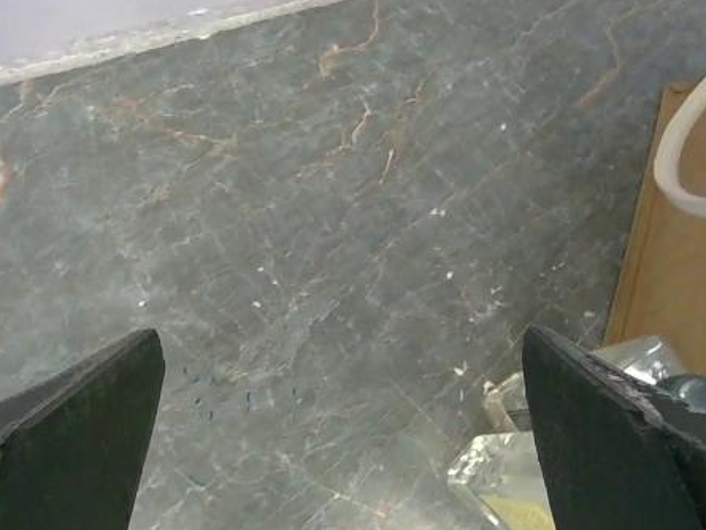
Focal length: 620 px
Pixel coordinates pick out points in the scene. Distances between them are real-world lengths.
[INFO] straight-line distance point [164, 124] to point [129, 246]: 10 cm
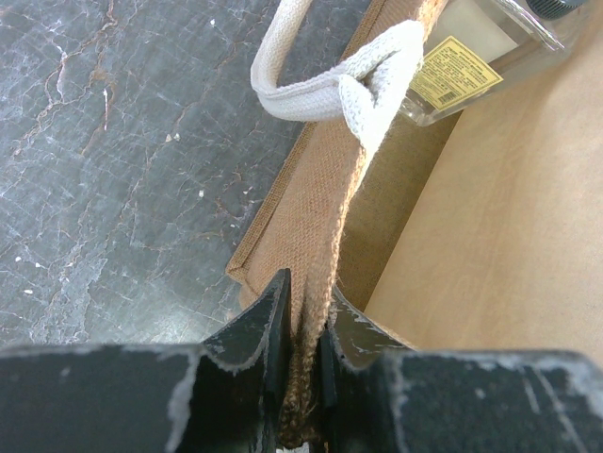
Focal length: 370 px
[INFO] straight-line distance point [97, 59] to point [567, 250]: 36 cm
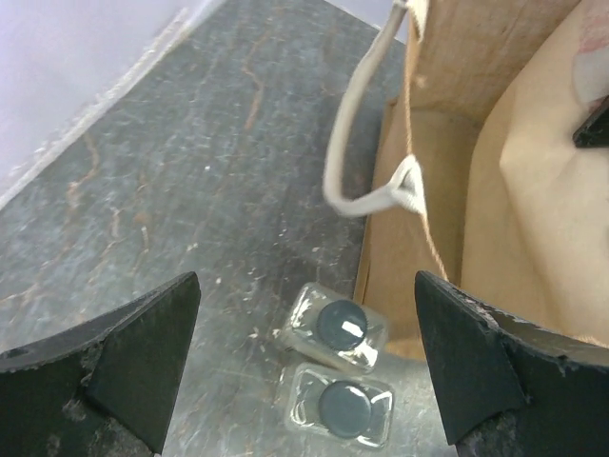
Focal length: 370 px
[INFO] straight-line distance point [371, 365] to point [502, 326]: 19 cm
